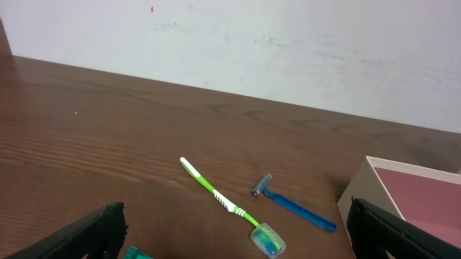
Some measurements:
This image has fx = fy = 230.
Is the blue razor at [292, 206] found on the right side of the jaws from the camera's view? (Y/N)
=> Y
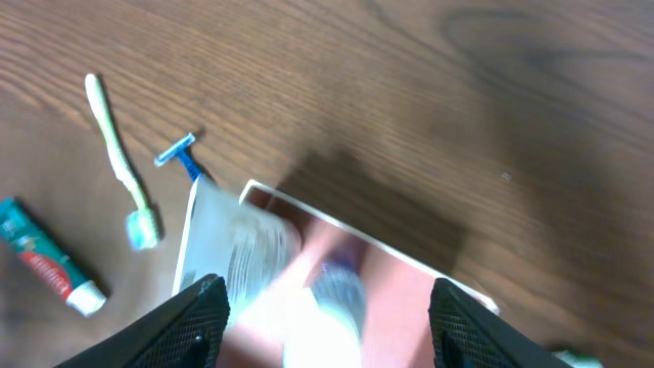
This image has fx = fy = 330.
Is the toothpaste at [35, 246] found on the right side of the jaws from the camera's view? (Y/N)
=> N
